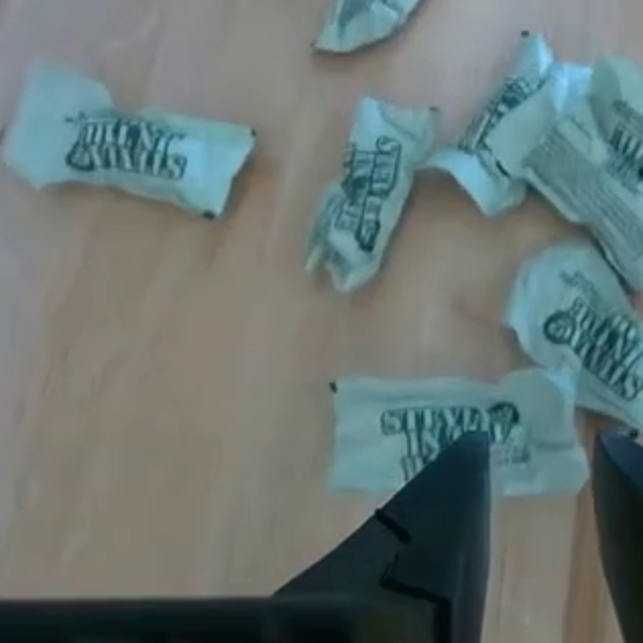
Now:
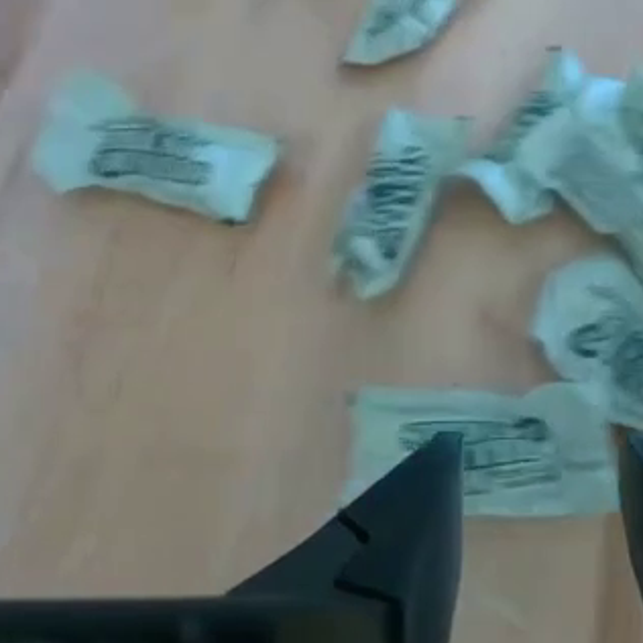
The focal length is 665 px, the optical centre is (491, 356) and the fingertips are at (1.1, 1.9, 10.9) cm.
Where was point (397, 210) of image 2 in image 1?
[373, 202]
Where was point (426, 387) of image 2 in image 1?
[403, 375]
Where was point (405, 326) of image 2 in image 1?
[383, 316]
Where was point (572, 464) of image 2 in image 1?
[543, 445]
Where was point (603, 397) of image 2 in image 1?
[573, 382]
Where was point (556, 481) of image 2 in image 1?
[527, 461]
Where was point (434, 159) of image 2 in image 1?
[408, 150]
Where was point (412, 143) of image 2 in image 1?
[385, 134]
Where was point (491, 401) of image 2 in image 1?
[466, 388]
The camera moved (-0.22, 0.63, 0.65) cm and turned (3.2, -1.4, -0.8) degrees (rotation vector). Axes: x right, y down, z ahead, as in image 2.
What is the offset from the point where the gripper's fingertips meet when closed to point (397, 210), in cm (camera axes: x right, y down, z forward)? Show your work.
In image 1: (373, 202)
Lens distortion: small
Corrected for the turn = (373, 202) rotated by (-3.2, 1.4, 0.8) degrees = (393, 240)
Parallax in y = 240 - 210 = 30 px
Pixels from centre = 240 - 356 = -116 px
Depth = (focal length · move down - pixels from centre · move ahead) / parallax = (665 · 0.63 - (-116) · 0.65) / 30 = (418.95 - (-75.4)) / 30 = 494.35 / 30 = 16.5 cm
Right of the camera = (x - centre x) · depth / focal length = (397 - 491) · 16.5 / 665 = -2.3 cm
Down from the camera = (y - centre y) · depth / focal length = (210 - 356) · 16.5 / 665 = -3.6 cm
Offset = (right, down, depth) - fingertips = (-2.3, -3.6, 16.5) - (1.1, 1.9, 10.9) = (-3.4, -5.5, 5.6) cm
Would the fingertips close on that exact spot? no
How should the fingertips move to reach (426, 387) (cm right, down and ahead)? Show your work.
In image 1: (403, 375)
Lens distortion: small
Corrected for the turn = (403, 375) rotated by (-3.2, 1.4, 0.8) degrees = (419, 411)
Parallax in y = 411 - 387 = 24 px
Pixels from centre = 411 - 356 = 55 px
Depth = (focal length · move down - pixels from centre · move ahead) / parallax = (665 · 0.63 - 55 · 0.65) / 24 = (418.95 - 35.75) / 24 = 383.2 / 24 = 16.0 cm
Right of the camera = (x - centre x) · depth / focal length = (426 - 491) · 16.0 / 665 = -1.6 cm
Down from the camera = (y - centre y) · depth / focal length = (387 - 356) · 16.0 / 665 = 0.7 cm
Offset = (right, down, depth) - fingertips = (-1.6, 0.7, 16.0) - (1.1, 1.9, 10.9) = (-2.7, -1.2, 5.1) cm
Would the fingertips close on that exact spot? no
